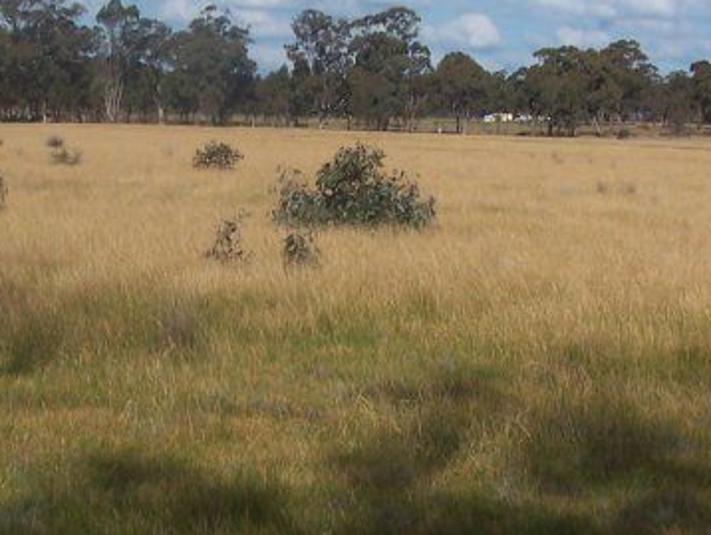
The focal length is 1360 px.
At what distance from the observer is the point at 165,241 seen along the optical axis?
1644 centimetres

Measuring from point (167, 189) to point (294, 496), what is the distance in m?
22.9

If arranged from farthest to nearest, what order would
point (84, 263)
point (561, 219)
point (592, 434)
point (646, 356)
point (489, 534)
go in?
point (561, 219), point (84, 263), point (646, 356), point (592, 434), point (489, 534)

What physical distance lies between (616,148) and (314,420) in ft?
223

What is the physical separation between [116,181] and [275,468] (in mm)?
24731

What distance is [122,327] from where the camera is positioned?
34.7 ft

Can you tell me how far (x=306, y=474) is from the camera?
6.91m

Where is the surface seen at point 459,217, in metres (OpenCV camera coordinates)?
(1.74, -0.82, 23.01)

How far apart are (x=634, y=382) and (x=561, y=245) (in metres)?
8.83

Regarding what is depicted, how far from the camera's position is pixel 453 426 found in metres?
7.85

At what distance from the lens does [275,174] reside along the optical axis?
35288mm

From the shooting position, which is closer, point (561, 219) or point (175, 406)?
point (175, 406)

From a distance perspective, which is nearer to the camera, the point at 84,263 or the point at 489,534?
the point at 489,534

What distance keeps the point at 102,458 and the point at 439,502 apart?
186 centimetres

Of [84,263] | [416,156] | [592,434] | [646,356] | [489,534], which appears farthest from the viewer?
[416,156]

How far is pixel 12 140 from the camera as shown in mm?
56662

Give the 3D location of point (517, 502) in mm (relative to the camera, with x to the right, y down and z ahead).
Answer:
(782, 1134, 6559)

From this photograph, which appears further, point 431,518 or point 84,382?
point 84,382

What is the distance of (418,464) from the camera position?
715 centimetres

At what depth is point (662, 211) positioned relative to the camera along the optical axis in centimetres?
2561

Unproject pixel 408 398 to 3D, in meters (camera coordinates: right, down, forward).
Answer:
(0.34, 0.84, 8.68)

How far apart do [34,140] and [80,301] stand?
4868cm

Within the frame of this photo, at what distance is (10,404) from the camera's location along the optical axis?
837 centimetres
